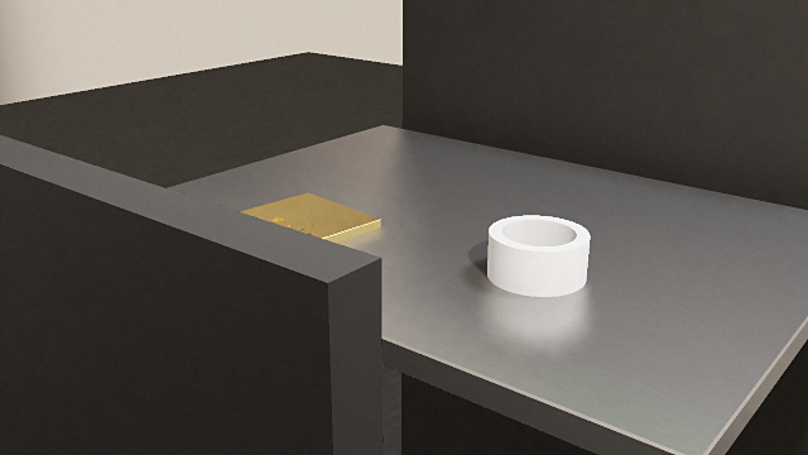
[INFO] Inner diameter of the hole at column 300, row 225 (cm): 3.0 cm
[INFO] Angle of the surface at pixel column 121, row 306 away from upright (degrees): 0°
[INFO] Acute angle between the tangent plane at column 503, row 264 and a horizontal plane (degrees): 90°
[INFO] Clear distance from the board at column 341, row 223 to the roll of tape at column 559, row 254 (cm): 16.5 cm
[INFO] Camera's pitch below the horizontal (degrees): 21°
